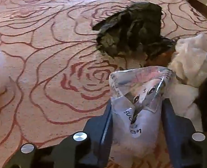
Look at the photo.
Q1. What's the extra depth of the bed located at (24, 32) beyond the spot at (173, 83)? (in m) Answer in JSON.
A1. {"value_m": 0.085}

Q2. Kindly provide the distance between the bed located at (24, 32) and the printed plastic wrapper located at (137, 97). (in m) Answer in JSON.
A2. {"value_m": 0.182}

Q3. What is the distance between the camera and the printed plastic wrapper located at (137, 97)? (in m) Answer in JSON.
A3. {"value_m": 0.112}

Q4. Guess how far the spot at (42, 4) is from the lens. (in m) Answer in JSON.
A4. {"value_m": 0.276}

